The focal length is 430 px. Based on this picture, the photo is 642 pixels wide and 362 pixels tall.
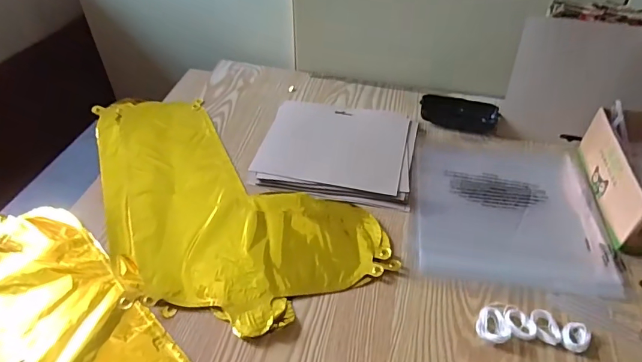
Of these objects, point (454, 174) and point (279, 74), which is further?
point (279, 74)

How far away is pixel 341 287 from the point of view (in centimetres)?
45.4

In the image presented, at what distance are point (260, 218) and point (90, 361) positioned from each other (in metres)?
0.226

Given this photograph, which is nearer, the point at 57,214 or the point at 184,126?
the point at 57,214

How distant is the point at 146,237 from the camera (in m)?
0.490

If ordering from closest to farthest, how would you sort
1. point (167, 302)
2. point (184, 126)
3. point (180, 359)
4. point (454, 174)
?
point (180, 359)
point (167, 302)
point (454, 174)
point (184, 126)

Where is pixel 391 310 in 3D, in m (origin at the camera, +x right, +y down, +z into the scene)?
(0.070, 0.129, 0.435)

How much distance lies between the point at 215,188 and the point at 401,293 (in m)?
0.266

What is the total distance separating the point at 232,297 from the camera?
439 millimetres

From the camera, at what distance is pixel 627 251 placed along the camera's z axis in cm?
49.3

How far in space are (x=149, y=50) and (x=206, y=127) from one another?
46.3cm

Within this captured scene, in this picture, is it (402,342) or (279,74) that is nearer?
(402,342)

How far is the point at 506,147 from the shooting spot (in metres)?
0.643

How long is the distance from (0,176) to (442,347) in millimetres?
1013

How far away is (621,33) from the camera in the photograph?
0.588 m

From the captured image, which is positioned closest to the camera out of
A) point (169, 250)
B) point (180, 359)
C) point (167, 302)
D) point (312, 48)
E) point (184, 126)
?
point (180, 359)

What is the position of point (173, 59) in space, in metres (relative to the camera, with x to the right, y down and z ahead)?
(-0.354, -0.293, 1.028)

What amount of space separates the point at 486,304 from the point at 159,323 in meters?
0.325

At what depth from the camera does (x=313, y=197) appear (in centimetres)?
54.9

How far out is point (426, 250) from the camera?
49.3 cm

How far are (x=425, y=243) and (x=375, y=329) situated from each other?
12.7cm

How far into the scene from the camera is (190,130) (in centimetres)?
64.6

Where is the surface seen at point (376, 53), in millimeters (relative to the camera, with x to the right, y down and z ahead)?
(95, -220, 750)
